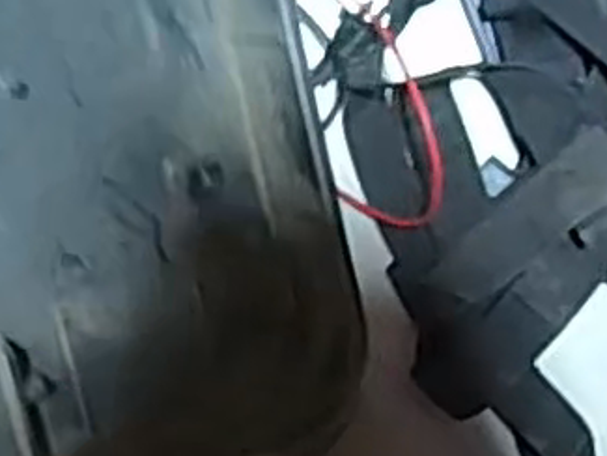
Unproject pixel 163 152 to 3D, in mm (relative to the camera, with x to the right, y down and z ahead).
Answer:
(-32, -17, 279)

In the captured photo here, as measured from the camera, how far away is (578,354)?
2.289 feet

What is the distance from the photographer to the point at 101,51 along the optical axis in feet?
0.89

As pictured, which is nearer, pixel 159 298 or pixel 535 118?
pixel 159 298

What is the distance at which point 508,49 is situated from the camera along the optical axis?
664 millimetres

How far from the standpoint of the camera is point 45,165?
26.9cm

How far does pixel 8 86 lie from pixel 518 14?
42.9 cm

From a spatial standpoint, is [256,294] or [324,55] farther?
[324,55]

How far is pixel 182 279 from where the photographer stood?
0.28 metres

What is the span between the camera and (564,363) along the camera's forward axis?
2.282 feet

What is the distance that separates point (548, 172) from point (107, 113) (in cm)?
40.3

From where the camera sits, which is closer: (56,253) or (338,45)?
(56,253)

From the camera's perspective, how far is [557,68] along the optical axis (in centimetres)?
64.8

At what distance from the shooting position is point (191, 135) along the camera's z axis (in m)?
0.28

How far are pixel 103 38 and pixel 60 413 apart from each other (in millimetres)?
84

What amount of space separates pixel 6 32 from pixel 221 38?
0.158 ft

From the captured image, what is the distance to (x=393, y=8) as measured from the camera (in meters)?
0.67

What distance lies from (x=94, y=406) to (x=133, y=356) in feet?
0.05

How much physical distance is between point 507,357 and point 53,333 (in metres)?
0.43

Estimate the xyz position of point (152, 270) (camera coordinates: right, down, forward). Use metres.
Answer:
(-0.034, 0.009, 0.280)

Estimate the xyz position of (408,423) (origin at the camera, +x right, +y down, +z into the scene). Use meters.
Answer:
(0.060, 0.112, 0.708)
